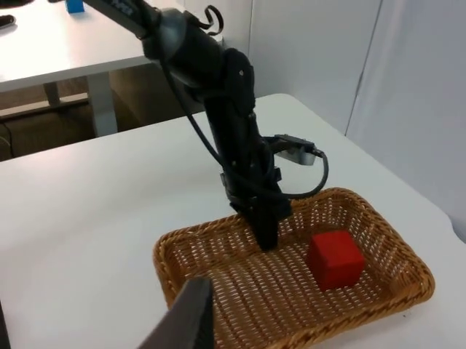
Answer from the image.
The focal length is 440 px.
open gripper how much for the cube at x=336, y=259? -> approx. 7.5 cm
Measure the straight-line distance from the cube at x=336, y=259 to the basket at x=162, y=255. -> approx. 22.4 cm
Looking at this photo, what's the depth of the basket at x=162, y=255? -> approx. 56.1 cm
